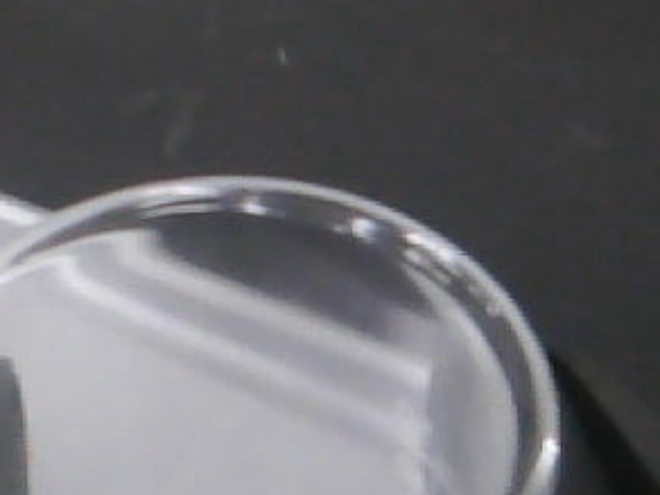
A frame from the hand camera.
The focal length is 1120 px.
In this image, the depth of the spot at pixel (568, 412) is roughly 10.2 centimetres.
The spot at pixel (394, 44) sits 25.2 centimetres from the camera.
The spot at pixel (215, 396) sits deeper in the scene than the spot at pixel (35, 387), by 6.7 centimetres.
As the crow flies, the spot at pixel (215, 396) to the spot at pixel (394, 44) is 10.4 centimetres.
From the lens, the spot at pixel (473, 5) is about 26.4 centimetres away.
